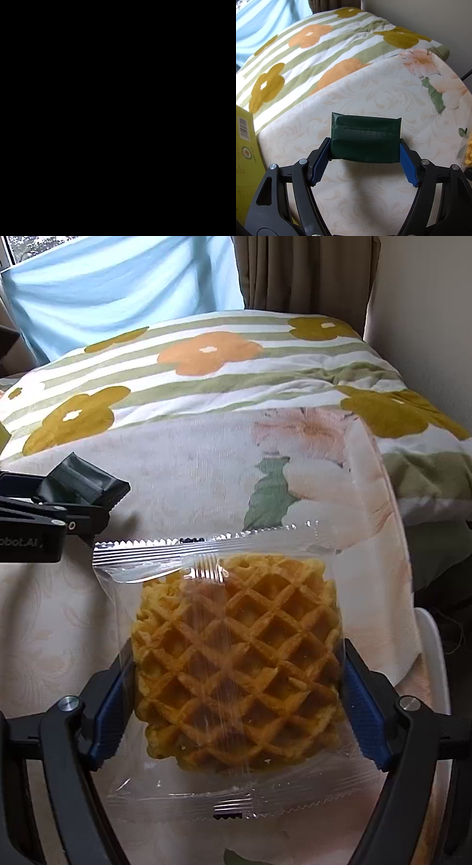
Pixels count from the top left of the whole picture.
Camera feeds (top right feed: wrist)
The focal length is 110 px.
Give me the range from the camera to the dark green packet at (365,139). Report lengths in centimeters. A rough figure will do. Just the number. 11
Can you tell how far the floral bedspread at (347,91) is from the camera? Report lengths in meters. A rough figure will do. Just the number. 0.16
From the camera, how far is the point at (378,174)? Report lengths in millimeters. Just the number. 124
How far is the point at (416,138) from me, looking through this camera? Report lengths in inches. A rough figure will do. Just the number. 5
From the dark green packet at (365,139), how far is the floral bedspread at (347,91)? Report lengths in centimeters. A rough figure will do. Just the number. 8
